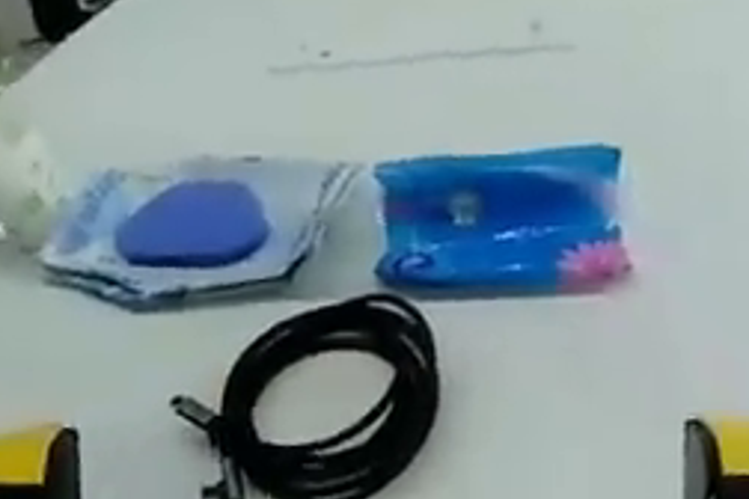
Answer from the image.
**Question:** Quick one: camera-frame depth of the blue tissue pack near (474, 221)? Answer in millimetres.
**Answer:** 328 mm

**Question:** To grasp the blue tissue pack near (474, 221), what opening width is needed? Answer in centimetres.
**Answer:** 6.9 cm

